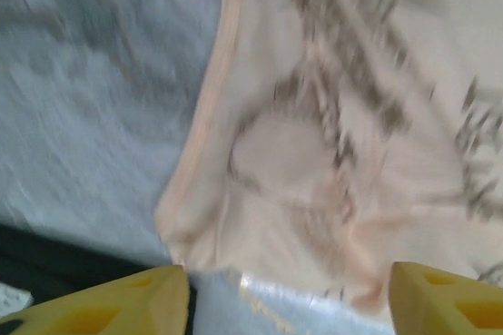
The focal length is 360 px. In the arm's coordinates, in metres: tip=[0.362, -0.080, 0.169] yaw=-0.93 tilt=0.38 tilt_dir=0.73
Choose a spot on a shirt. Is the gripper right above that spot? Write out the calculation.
Shirt: pixel (350, 158)
Spot straight below the gripper: (294, 186)
Error right in the image ≈ 0.037 m
Error up in the image ≈ 0.019 m
Image right, in the arm's axes = (cos(yaw), sin(yaw)) = (cos(-0.93), sin(-0.93)) = (0.598, -0.802)
Image up, in the arm's axes = (-sin(yaw), cos(yaw)) = (0.802, 0.598)
Move = error right · image right + error up · image up = 0.037 · (0.598, -0.802) + 0.019 · (0.802, 0.598) = (0.037, -0.018) m
Goal = tip + move = (0.362, -0.080) + (0.037, -0.018) = (0.399, -0.098) m
Distance to move = √(0.037² + (-0.018)²) = 0.041 m
Lined up (within 0.02 m)? 0.041 ≥ 0.02, so no
